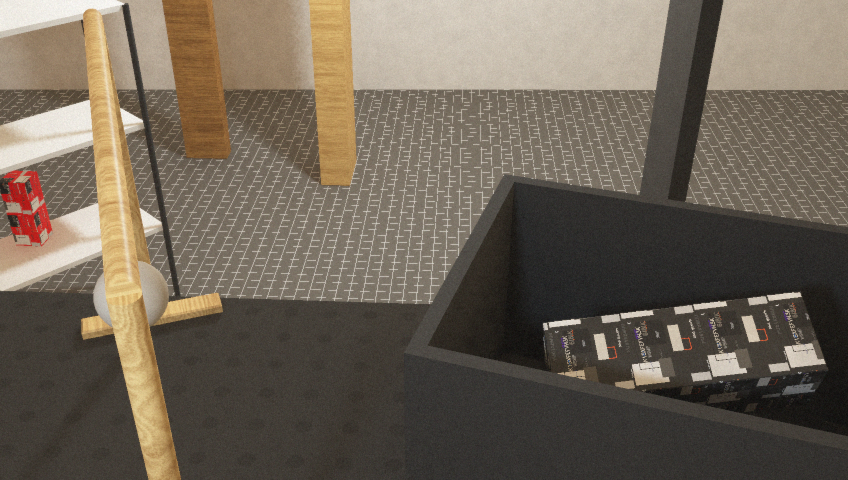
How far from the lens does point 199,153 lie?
345.6 cm

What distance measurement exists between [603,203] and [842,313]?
0.805ft

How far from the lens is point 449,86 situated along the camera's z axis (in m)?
4.116

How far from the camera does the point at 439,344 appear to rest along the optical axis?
659mm

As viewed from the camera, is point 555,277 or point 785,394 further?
point 555,277

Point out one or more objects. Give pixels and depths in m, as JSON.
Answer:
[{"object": "box", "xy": [698, 352], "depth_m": 0.673}]

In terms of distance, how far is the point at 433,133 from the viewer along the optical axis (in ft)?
12.103

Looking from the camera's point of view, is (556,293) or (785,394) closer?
(785,394)

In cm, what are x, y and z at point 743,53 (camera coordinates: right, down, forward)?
(152.2, -88.8, 404.2)

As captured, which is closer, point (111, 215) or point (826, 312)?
point (111, 215)

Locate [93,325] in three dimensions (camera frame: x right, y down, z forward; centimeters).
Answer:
(-38.4, 9.9, 98.7)

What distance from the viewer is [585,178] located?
10.938ft

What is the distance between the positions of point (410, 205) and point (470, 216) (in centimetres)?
23.3

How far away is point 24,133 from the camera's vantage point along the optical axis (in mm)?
2157

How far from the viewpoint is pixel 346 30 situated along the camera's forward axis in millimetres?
3041

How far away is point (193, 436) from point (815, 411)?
0.631 m

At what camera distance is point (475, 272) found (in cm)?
74.2

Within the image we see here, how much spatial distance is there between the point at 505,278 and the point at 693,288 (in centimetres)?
18.8
